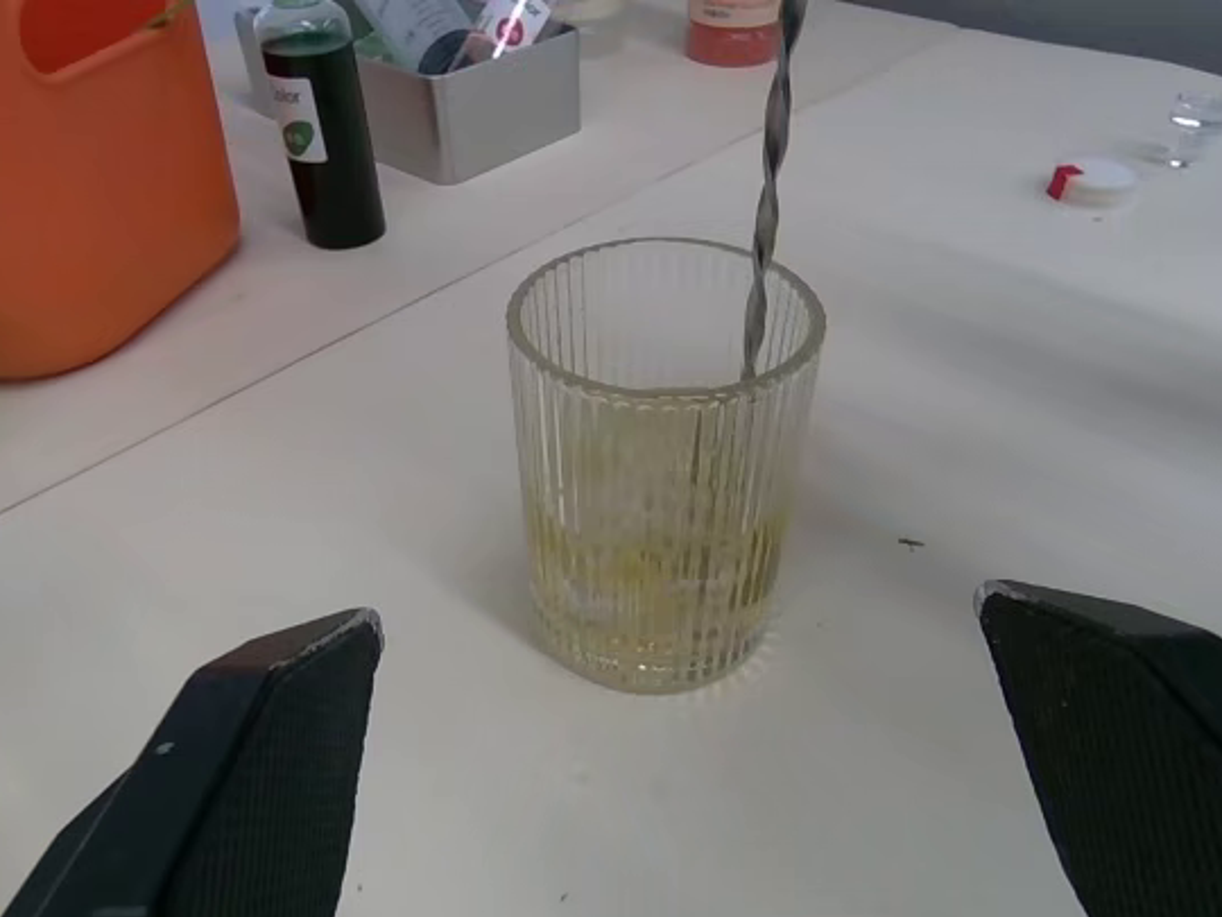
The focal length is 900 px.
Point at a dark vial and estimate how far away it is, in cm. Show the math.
Pixel: (306, 35)
Opposite edges: (280, 130), (365, 114)
Size in the image = √((365 - 280)² + (130 - 114)²) = 86 px
True size ≈ 3.6 cm
Depth = focal length × true size / size in the image = 900 × 3.6 / 86 = 37.7 cm
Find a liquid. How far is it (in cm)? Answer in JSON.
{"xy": [340, 202], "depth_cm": 39.6}
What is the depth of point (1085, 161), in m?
0.44
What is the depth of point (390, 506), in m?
0.29
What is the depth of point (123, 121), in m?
0.32
